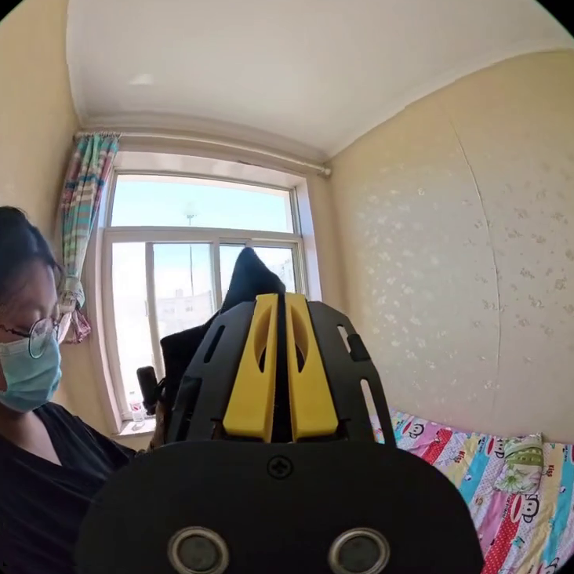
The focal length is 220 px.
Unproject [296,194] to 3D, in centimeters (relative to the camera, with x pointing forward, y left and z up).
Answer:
(252.5, -11.4, 112.5)

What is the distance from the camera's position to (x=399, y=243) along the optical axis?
1747mm

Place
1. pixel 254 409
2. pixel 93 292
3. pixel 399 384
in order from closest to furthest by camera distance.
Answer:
pixel 254 409 → pixel 93 292 → pixel 399 384

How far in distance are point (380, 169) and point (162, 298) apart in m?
2.298

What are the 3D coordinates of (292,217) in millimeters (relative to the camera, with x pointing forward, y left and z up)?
(2525, -63, 822)

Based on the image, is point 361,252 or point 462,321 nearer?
point 462,321

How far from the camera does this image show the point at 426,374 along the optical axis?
59.65 inches

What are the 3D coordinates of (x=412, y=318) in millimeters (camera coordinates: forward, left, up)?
(1659, -1062, -255)

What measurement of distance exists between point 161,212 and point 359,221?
6.419 feet

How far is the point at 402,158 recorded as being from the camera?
1.591m

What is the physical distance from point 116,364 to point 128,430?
555 millimetres

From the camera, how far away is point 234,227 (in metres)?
2.211

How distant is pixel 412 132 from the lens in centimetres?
144.5

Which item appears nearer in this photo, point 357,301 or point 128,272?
point 128,272

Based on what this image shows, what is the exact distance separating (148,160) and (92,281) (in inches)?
46.32

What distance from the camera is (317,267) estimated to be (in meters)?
2.265

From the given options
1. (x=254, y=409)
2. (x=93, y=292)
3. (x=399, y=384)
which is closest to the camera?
(x=254, y=409)

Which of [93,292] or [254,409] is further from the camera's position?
[93,292]

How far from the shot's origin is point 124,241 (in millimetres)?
1550

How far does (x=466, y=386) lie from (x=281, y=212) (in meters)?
2.564

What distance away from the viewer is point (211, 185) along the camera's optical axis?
2.131m

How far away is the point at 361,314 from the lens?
2.141 meters

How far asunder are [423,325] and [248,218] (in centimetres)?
200.5
